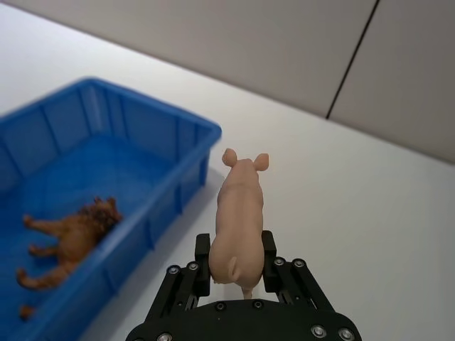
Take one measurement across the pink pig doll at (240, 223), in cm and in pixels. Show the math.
Actual size ~ 2.7 cm
Endpoints: (216, 220), (262, 226)
Apparent size = sqrt((262 - 216)**2 + (226 - 220)**2) = 46 px
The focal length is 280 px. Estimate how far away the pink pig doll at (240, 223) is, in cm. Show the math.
Distance from the camera = focal length * actual size / apparent size = 280 * 2.7 / 46 = 16.4 cm
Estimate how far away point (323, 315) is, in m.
0.104
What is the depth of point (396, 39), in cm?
36.1
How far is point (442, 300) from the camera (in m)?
0.251
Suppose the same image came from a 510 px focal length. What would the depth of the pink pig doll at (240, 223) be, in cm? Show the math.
Distance from the camera = focal length * actual size / apparent size = 510 * 2.7 / 46 = 29.9 cm
